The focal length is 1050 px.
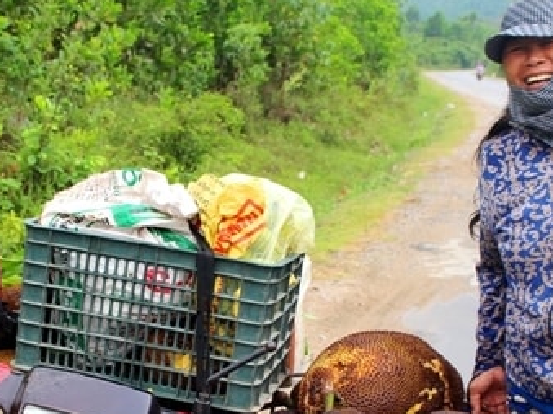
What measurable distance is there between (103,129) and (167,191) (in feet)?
18.6

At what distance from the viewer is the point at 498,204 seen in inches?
95.6

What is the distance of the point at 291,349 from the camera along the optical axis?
2.56 m

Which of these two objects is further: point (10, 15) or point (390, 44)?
point (390, 44)

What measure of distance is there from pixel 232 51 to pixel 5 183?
20.4 ft

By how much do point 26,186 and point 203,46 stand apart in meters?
4.96

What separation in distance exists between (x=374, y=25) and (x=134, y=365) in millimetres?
19747

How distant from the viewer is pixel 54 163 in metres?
6.15

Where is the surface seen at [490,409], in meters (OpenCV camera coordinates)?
(0.56, 0.53, 2.72)

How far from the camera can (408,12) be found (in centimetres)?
5954

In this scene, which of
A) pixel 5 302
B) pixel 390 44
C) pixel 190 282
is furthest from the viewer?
pixel 390 44

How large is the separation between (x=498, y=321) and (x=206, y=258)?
887 mm

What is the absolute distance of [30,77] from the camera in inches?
282

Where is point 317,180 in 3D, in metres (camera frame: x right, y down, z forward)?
(0.46, -0.30, 11.83)

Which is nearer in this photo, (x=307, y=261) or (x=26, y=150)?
(x=307, y=261)

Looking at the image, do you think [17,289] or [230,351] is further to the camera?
[17,289]

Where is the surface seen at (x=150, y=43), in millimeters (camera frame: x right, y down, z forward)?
(-1206, -1568, 10088)

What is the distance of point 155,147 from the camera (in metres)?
8.62

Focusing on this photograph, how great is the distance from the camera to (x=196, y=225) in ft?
7.53

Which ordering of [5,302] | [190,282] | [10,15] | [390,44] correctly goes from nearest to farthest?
[190,282], [5,302], [10,15], [390,44]

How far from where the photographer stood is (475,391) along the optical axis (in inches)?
106

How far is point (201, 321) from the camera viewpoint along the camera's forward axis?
2.15 metres

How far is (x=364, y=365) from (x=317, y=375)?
114mm
